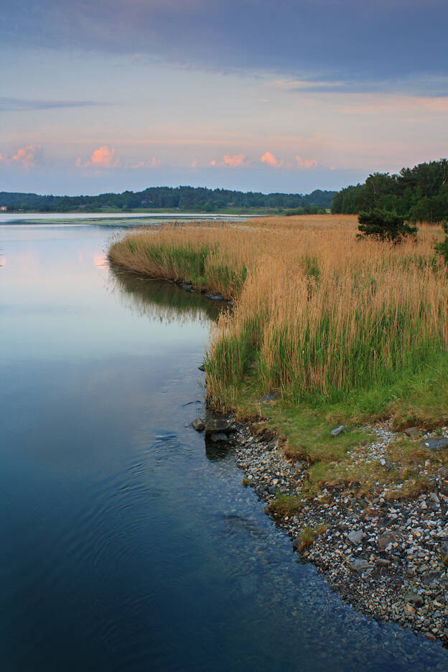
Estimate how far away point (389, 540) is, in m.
4.297
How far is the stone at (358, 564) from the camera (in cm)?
414.8
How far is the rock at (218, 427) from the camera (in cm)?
708.2
